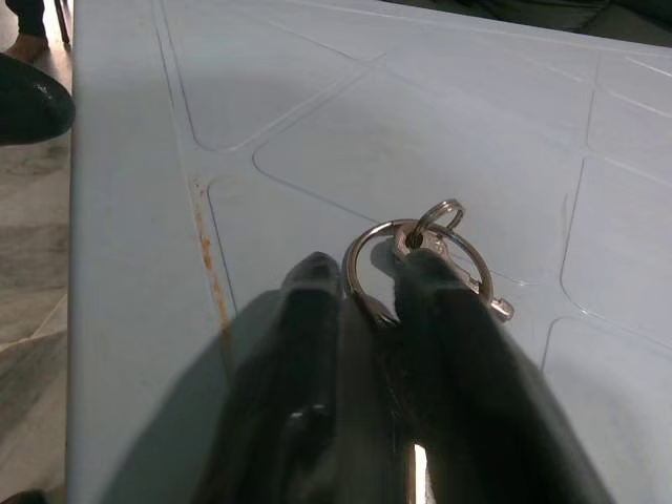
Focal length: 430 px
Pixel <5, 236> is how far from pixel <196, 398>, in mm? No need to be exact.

1076 mm

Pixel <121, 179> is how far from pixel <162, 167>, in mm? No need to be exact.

12 mm

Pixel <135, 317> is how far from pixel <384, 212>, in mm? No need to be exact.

79 mm

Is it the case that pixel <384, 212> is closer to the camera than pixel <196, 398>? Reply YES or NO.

NO

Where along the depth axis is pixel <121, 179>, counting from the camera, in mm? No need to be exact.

126 mm

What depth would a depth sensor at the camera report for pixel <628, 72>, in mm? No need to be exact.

327 mm

